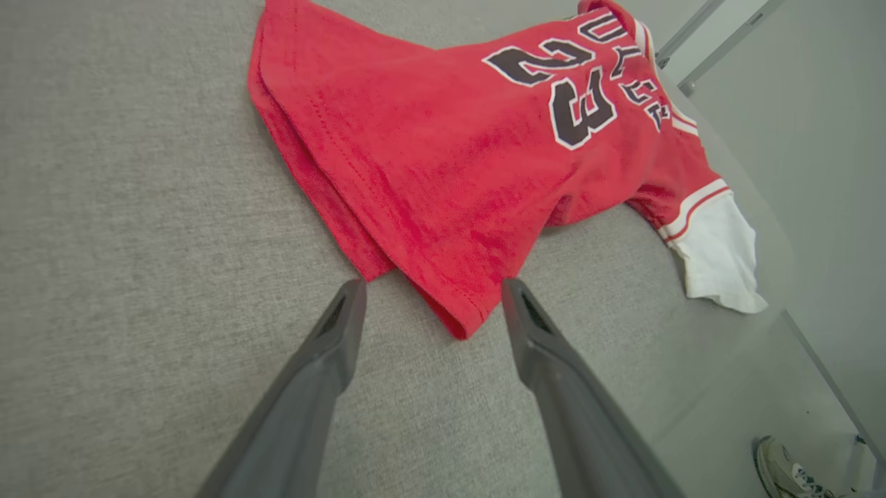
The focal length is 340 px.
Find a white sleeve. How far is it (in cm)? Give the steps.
Position in the image: (715, 243)
Edges: (699, 205), (738, 310)
Apparent span = √((738 − 699)² + (310 − 205)²) = 112 px
Actual span ≈ 9.7 cm
Distance from the camera = focal length × actual span / apparent span = 340 × 9.7 / 112 = 29.4 cm
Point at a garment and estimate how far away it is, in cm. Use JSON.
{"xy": [459, 146], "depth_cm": 16.3}
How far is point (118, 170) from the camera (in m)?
0.121
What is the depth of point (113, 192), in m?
0.118
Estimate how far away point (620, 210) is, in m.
0.254
